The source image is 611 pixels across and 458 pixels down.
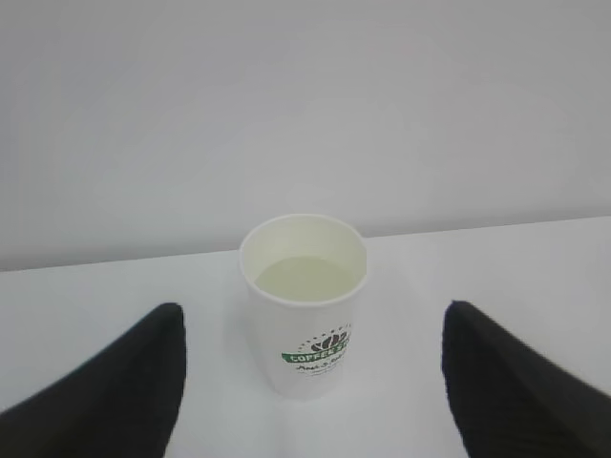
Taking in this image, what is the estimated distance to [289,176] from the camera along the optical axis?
46.4 centimetres

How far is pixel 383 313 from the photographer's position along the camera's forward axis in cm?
41.4

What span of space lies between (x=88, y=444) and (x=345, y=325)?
0.768 ft

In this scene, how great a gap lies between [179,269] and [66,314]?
10.3 centimetres

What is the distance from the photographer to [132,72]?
376 millimetres

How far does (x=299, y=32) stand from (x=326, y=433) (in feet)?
0.983

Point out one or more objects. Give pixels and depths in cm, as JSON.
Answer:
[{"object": "cup", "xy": [304, 305], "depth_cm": 26.7}]

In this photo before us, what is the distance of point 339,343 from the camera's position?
0.308 m

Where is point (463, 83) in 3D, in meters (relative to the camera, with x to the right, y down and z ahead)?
(0.143, -0.118, 0.427)

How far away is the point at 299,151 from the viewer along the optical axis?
447 millimetres

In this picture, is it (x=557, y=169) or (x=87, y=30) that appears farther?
(x=557, y=169)

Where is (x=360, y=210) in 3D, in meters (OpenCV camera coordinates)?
(0.059, -0.003, 0.505)

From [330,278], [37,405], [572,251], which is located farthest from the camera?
[572,251]

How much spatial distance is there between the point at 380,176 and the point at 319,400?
231mm

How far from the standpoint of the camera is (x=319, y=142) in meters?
0.444

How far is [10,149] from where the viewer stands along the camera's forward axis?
402 millimetres

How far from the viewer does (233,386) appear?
0.353 m

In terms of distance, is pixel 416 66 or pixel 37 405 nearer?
pixel 37 405
